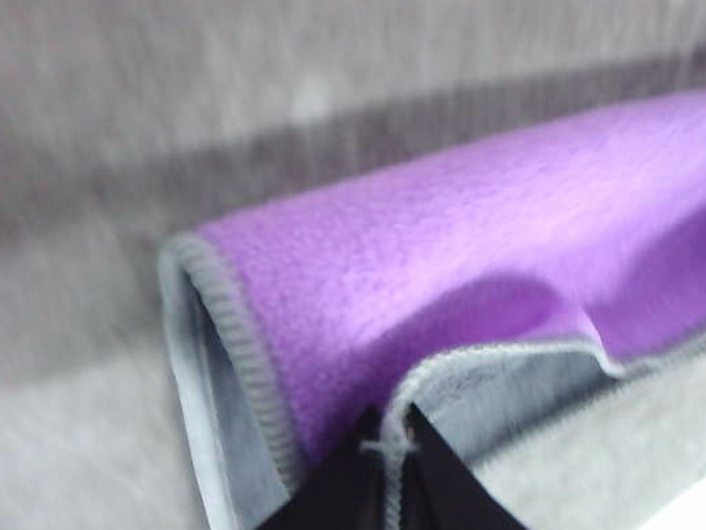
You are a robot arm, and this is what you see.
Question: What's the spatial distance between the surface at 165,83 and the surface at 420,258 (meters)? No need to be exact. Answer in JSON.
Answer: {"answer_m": 0.06}

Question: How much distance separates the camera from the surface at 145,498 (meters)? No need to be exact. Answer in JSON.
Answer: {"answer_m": 0.14}

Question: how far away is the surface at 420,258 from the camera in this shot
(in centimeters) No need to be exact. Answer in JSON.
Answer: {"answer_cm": 13}

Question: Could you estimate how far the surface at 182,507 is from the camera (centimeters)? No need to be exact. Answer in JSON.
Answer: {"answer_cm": 15}

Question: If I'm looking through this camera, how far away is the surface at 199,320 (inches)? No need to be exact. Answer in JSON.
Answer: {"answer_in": 5}

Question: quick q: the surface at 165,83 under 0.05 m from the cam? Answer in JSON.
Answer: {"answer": false}

